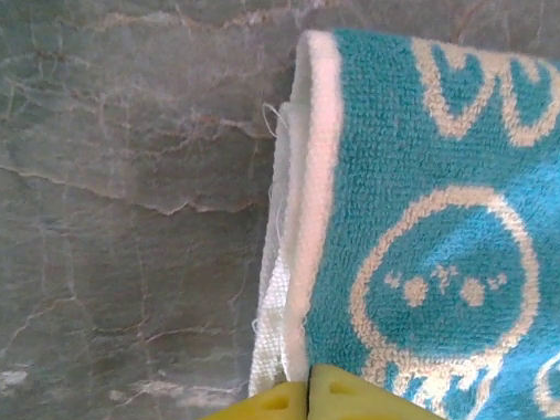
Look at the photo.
What distance separates the towel located at x=452, y=241 from the spot at pixel x=505, y=75? A rough figure will do.
=> Roughly 0.04 m.
What distance separates the spot at pixel x=307, y=195 from the spot at pixel x=70, y=79? A rough figure will do.
=> Roughly 0.06 m.
What distance separates the spot at pixel x=171, y=98 from the spot at pixel x=454, y=135? A rough figure will do.
=> Roughly 0.07 m.
What distance separates the spot at pixel x=238, y=419 from the spot at pixel x=16, y=339? A rough figure will do.
=> Roughly 0.06 m.
Estimate the distance from the camera to the towel located at x=452, y=241. A rough figure will do.
=> Roughly 0.10 m.
distance camera the spot at pixel x=307, y=195
A rough figure will do.
=> Roughly 0.09 m.
Please tell me the depth of the spot at pixel x=171, y=98 as seen from the camera. A rough figure will do.
=> Roughly 0.10 m.
